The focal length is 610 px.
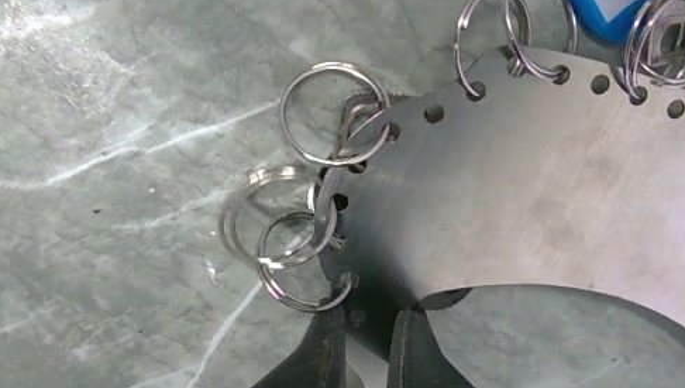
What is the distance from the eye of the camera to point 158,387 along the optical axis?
0.156m

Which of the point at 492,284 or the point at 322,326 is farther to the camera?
the point at 492,284

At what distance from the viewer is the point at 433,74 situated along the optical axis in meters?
0.134

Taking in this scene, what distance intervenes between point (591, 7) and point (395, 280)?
0.074 metres

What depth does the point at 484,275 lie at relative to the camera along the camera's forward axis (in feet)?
0.470

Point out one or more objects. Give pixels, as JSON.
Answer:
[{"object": "keyring", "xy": [585, 206]}]

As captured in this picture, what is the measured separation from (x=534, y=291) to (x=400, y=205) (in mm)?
47

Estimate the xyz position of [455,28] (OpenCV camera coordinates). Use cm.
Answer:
(2.4, -3.5, 13.1)

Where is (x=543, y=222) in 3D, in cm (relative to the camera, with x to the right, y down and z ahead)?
(4.8, 0.7, 14.1)

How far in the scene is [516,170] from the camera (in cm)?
13.6

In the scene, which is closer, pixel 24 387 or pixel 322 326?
pixel 322 326

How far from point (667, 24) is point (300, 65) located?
81 mm

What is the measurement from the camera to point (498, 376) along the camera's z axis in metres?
0.162

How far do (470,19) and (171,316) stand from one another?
9.7 cm

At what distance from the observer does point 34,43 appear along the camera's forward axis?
128mm

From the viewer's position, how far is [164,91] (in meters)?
0.132

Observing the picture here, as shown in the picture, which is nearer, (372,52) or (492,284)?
(372,52)

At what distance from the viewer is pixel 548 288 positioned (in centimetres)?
15.4
